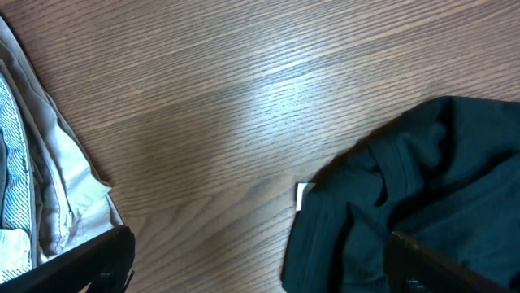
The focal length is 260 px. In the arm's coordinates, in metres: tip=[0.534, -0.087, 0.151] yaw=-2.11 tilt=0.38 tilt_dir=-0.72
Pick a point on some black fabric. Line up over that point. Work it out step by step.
Black fabric: at (426, 182)
Where the gripper would land: (248, 169)
Error right in the image ~ 0.158 m
Error up in the image ~ -0.008 m
Image right, in the arm's axes = (cos(yaw), sin(yaw)) = (cos(-2.11), sin(-2.11)) = (-0.513, -0.858)
Image up, in the arm's axes = (-sin(yaw), cos(yaw)) = (0.858, -0.513)
Move = error right * image right + error up * image up = 0.158 * (-0.513, -0.858) + (-0.008) * (0.858, -0.513) = (-0.088, -0.131) m
New position = tip + move = (0.534, -0.087) + (-0.088, -0.131) = (0.446, -0.218) m
Distance to move = sqrt((-0.088)**2 + (-0.131)**2) = 0.158 m
Lined up before moving (within 0.02 m)? 0.158 >= 0.02, so no
